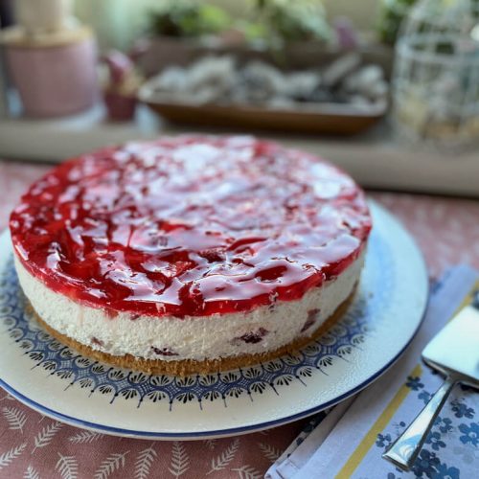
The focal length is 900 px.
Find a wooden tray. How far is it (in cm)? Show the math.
Location: (265, 116)
Edge pixels: (139, 99), (380, 118)
Size in pixels = sqrt((380 - 139)**2 + (118 - 99)**2) = 242 px
True size ~ 28.4 cm
Distance from the camera = focal length * true size / size in pixels = 900 * 28.4 / 242 = 105.6 cm
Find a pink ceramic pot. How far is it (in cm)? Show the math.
Location: (55, 77)
Edge pixels: (10, 73), (96, 79)
Size in pixels = sqrt((96 - 10)**2 + (79 - 73)**2) = 86 px
True size ~ 10.7 cm
Distance from the camera = focal length * true size / size in pixels = 900 * 10.7 / 86 = 112.0 cm
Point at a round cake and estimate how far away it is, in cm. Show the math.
Location: (191, 251)
Edge pixels: (15, 260), (366, 242)
Size in pixels = sqrt((366 - 15)**2 + (260 - 242)**2) = 351 px
True size ~ 28.5 cm
Distance from the camera = focal length * true size / size in pixels = 900 * 28.5 / 351 = 73.1 cm
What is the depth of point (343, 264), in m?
0.719
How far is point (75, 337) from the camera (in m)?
0.704
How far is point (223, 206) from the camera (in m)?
0.801
